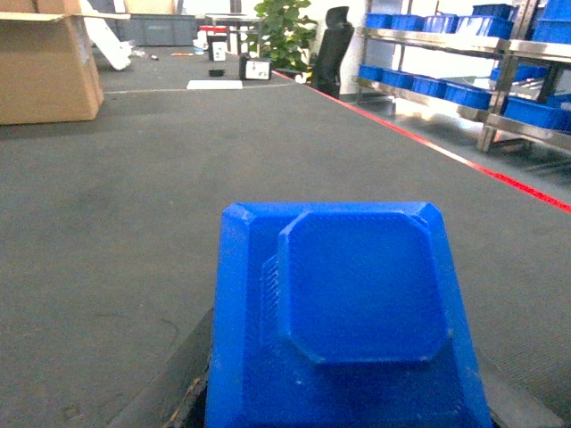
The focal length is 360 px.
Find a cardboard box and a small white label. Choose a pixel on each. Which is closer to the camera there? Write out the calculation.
Cardboard box: at (68, 79), depth ≈ 89.8 cm
Small white label: at (256, 69), depth ≈ 153.3 cm
Compare the depths: 89.8 < 153.3
Closer: cardboard box
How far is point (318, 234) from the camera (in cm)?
6.5
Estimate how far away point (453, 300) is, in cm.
6.4
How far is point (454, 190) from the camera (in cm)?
67.8
